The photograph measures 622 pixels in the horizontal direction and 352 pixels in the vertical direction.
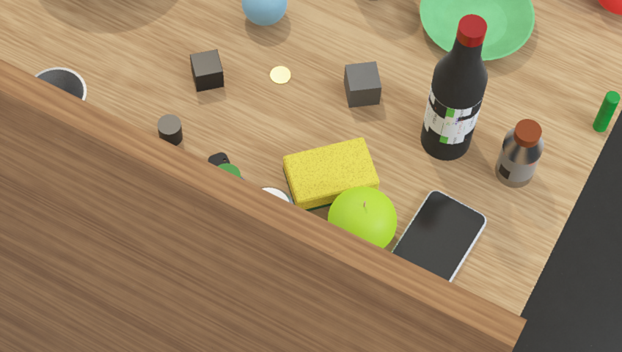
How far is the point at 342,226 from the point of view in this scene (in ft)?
4.37

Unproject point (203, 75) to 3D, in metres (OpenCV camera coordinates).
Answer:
(-0.128, -0.120, 1.453)

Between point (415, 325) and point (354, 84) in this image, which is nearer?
point (415, 325)

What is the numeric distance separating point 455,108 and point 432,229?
146 mm

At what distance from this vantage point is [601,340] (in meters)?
2.23

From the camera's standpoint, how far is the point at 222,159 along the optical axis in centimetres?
143.4

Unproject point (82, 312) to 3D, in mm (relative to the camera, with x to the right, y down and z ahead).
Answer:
(-212, 126, 1128)

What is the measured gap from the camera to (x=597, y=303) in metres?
2.27

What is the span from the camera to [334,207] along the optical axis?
4.423 feet

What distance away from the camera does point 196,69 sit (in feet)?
4.78

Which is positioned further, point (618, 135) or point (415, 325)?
point (618, 135)

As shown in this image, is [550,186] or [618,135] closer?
[550,186]

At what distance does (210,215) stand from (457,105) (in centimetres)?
60.0

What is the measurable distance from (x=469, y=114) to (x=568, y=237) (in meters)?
1.04

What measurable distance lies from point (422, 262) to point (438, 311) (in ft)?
2.10

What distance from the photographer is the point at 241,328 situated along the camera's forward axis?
0.94m

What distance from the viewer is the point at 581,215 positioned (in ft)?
7.72
